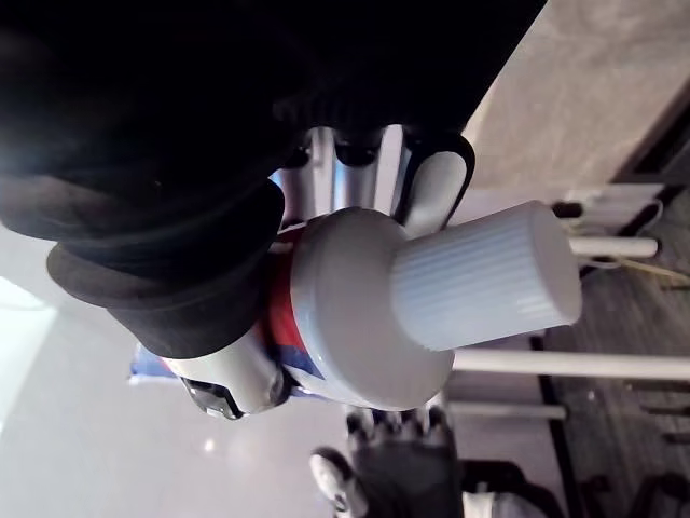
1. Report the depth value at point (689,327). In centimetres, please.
80.7 centimetres, roughly.
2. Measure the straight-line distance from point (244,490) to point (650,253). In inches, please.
Approximately 55.0 inches.
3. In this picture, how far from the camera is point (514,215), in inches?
Depth: 2.7 inches.
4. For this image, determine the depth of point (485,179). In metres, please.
Roughly 0.317 metres.
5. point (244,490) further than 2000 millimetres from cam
no
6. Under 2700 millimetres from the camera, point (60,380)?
yes
